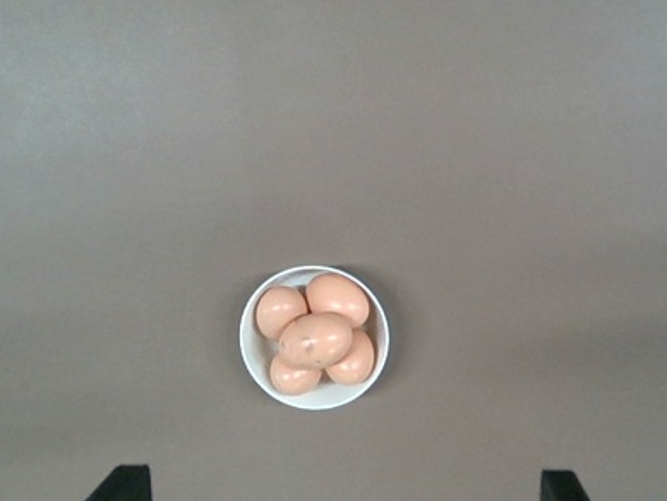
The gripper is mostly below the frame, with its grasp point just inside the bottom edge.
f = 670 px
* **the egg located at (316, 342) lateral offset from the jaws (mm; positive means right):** -44
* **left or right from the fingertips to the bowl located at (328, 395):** left
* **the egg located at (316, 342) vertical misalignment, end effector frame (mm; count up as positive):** -50
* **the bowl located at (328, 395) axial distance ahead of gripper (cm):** 36.4
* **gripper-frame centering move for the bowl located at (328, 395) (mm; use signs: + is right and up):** [-40, -106]
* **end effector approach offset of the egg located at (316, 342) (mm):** 320
